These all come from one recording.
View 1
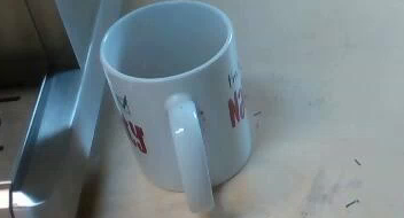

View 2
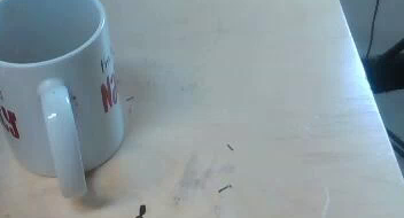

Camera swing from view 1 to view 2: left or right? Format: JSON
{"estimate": "right"}
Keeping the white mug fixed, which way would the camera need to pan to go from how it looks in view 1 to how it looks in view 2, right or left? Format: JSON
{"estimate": "right"}
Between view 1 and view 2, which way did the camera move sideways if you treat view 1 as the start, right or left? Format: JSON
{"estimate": "right"}
